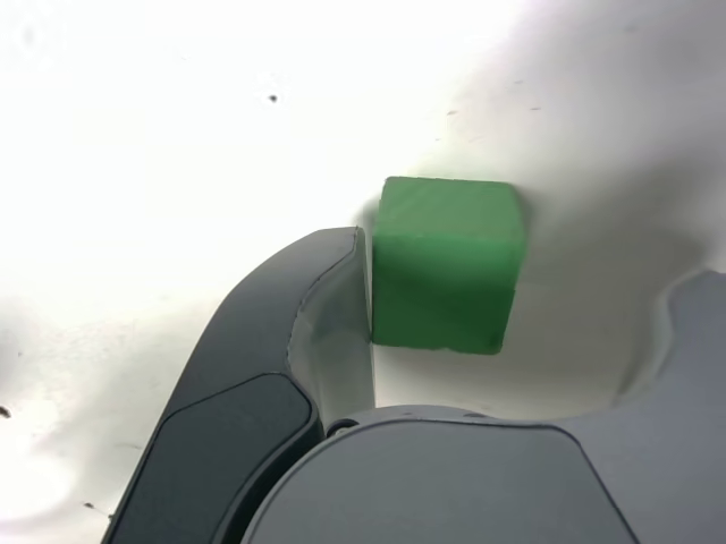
| distance from the green cube at column 447, row 265 to the spot at column 483, row 82 | 5.6 centimetres |
| distance from the spot at column 83, row 467 to the spot at column 340, row 461 | 30.8 centimetres |
| distance from the spot at column 363, row 45 to the spot at column 521, row 57 | 4.5 centimetres |
| distance from the spot at column 660, row 35 to the spot at column 175, row 161 | 15.2 centimetres |
| the green cube at column 447, row 265 depth from viewpoint | 11.5 centimetres |
| the spot at column 340, row 461 vs the spot at column 483, row 82 closest | The spot at column 340, row 461 |
| the spot at column 660, row 35 distance to camera | 11.5 centimetres |
